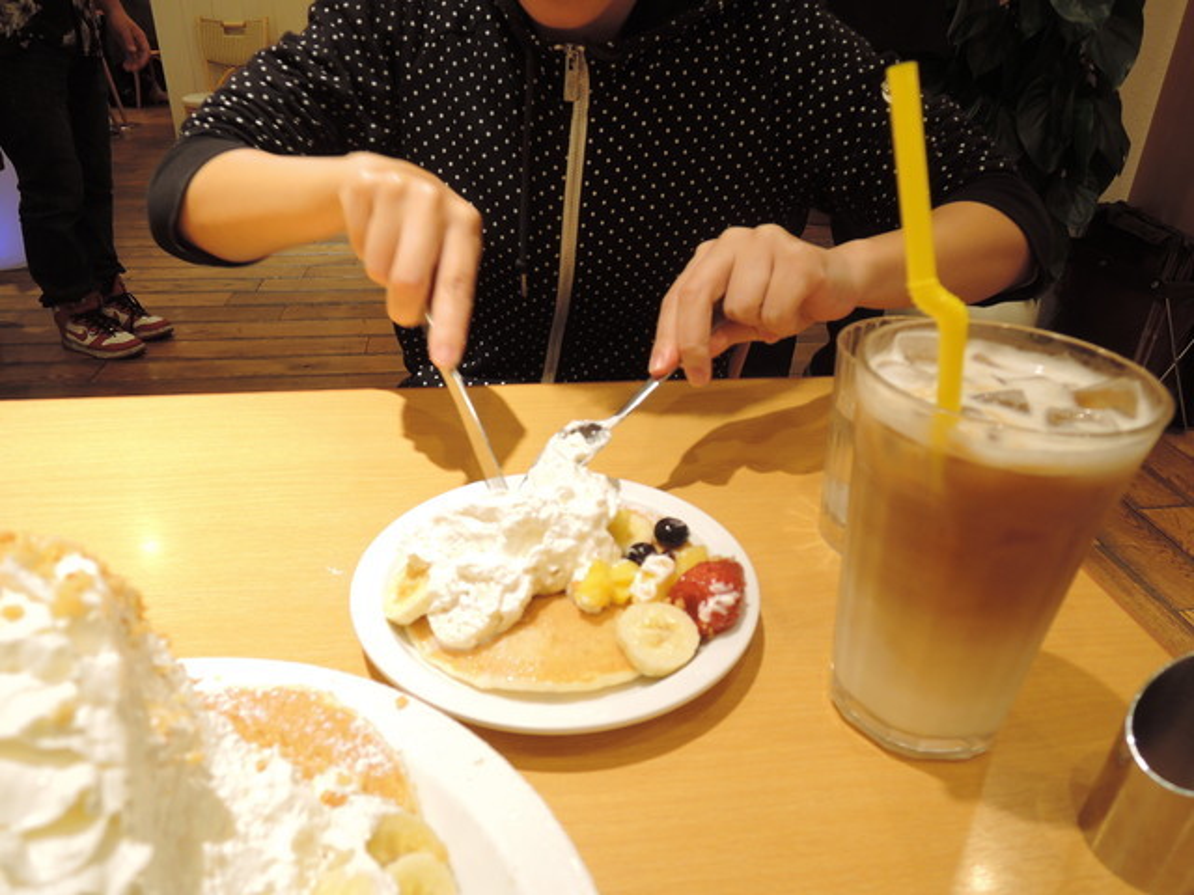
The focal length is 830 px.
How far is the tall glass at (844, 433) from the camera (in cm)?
40.4
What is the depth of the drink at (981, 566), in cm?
28.2
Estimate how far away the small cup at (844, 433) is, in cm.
40.4
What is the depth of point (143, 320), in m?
2.515
